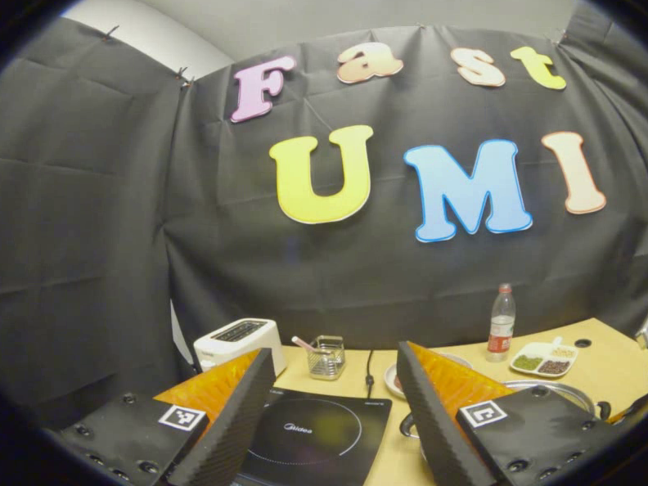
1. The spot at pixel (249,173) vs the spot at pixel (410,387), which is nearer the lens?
the spot at pixel (410,387)
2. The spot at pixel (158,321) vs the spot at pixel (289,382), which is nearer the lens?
the spot at pixel (289,382)
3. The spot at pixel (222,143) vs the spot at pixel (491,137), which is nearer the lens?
the spot at pixel (491,137)
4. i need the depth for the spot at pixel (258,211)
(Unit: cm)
85.5cm
